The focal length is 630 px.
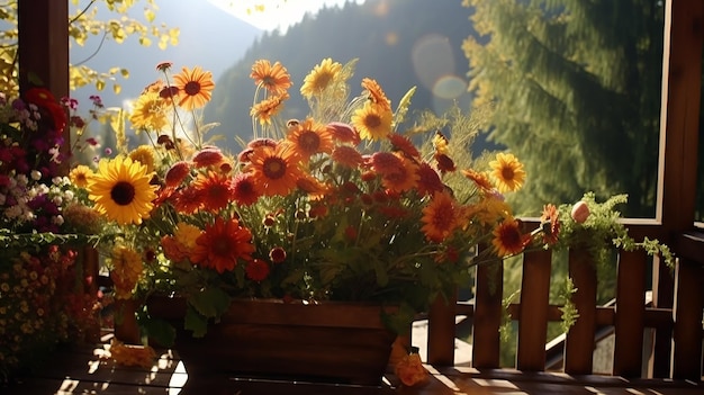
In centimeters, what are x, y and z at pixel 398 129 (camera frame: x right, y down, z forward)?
(9, -13, 121)

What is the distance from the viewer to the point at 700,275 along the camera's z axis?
5.68ft

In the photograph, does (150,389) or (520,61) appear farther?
(520,61)

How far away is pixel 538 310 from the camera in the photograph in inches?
67.2

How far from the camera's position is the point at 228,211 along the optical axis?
3.58 ft

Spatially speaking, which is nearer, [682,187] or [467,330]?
[682,187]

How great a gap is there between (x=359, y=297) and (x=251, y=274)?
22 centimetres

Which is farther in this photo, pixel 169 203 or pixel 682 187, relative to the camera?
pixel 682 187

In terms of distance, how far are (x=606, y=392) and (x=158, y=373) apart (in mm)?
1077

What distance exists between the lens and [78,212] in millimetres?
1449

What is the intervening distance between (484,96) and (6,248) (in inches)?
261

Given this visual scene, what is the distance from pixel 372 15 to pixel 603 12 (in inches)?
133

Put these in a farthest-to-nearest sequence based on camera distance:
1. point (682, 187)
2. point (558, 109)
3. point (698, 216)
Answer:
point (558, 109), point (698, 216), point (682, 187)

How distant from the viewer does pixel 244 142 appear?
1.22 m

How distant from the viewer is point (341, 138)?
1003 mm

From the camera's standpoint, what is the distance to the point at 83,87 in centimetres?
394

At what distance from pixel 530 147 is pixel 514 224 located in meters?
6.04

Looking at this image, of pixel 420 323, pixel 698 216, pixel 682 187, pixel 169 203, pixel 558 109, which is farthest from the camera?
pixel 558 109

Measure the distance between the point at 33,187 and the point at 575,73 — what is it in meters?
6.22

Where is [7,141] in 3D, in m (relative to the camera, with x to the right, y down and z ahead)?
(-0.87, -0.14, 1.61)

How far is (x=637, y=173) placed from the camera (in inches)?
245

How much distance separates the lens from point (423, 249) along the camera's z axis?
1081 mm

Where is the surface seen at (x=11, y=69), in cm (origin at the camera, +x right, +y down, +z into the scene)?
(-142, -53, 264)
